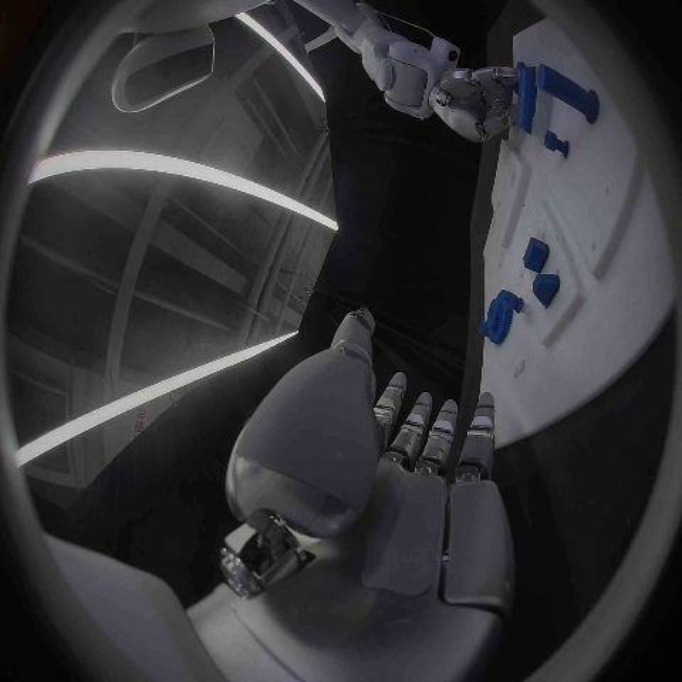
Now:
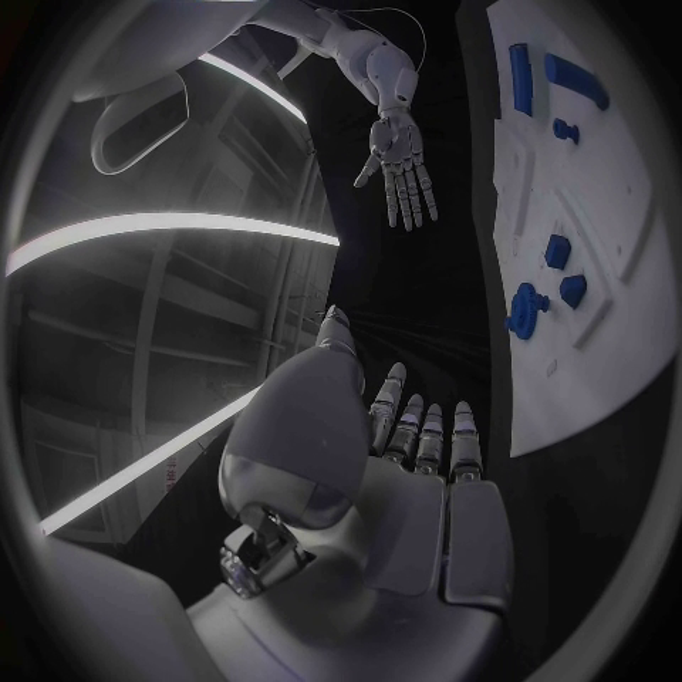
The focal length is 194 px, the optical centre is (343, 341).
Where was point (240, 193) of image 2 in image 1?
[247, 155]
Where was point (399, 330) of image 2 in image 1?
[383, 325]
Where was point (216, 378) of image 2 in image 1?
[196, 336]
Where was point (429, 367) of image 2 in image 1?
[406, 367]
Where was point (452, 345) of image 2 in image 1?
[431, 351]
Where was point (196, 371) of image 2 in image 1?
[177, 325]
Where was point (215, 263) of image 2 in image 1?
[211, 220]
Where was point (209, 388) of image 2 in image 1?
[188, 345]
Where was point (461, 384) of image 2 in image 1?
[434, 390]
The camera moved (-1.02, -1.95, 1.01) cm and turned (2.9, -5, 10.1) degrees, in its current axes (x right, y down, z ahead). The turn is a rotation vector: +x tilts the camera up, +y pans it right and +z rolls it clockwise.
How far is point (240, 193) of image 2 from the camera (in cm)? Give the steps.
Same point in image 1: (247, 155)
Lens distortion: too large to triangulate
Estimated depth ~ 218.4 cm
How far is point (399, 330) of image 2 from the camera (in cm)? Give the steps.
Same point in image 1: (383, 325)
Lens distortion: small
With the camera's turn undone = (383, 325) rotated by (-2.9, 5, -10.1) degrees = (398, 326)
Parallax in y = 326 - 330 = -4 px, too small to triangulate
Estimated depth ~ 130.0 cm
